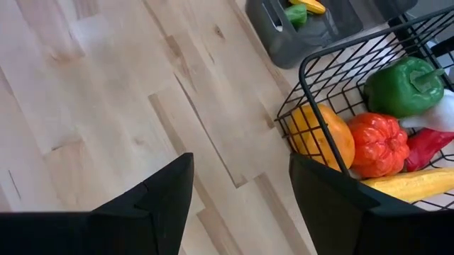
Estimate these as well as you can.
Down or up: in the picture, where is the red pepper at pixel (429, 144) compared with the green pepper at pixel (404, 85)?
Down

Which horizontal side of the green pepper at pixel (404, 85) does the robot's hand occupy in the photo?
Left

In the frame, is the red pepper at pixel (429, 144) right or left of the jaws?
Right

